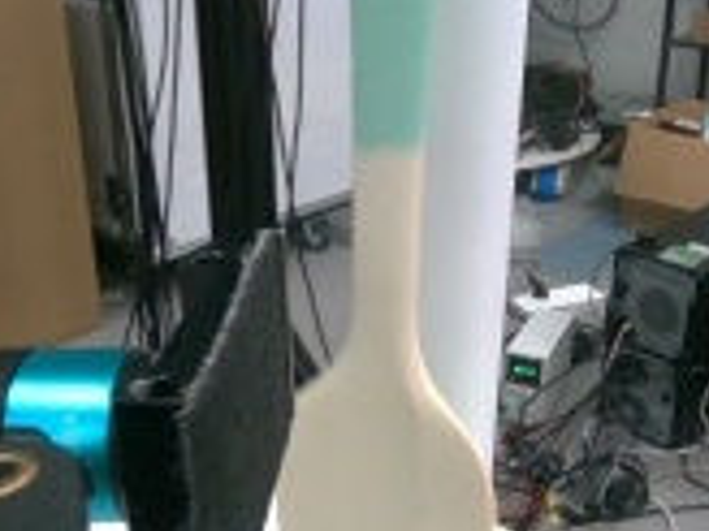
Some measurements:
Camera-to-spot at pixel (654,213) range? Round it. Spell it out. Two hundred sixty-one centimetres.
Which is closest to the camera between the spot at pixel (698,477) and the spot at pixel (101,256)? The spot at pixel (698,477).
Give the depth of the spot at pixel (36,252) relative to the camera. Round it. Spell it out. Two hundred one centimetres.
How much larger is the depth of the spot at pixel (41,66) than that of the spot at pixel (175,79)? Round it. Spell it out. Fifty centimetres.
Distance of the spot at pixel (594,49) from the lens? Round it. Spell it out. Three hundred thirty-eight centimetres.
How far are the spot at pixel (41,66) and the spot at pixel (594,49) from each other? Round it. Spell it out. Two hundred fourteen centimetres.
